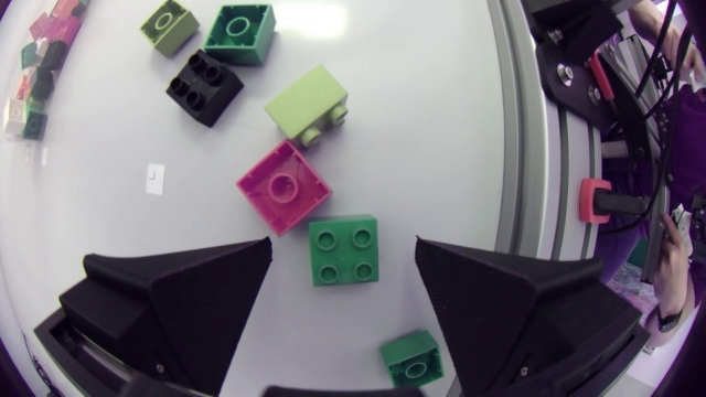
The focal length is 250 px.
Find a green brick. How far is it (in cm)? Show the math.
Position in the image: (344, 256)
Edges: (310, 253), (377, 247)
Apparent size = sqrt((377 - 310)**2 + (253 - 247)**2) = 67 px
True size ~ 3.1 cm
Distance from the camera = focal length * true size / apparent size = 250 * 3.1 / 67 = 11.6 cm
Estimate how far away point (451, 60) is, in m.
0.138
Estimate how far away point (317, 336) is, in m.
0.128
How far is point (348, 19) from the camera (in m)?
0.134
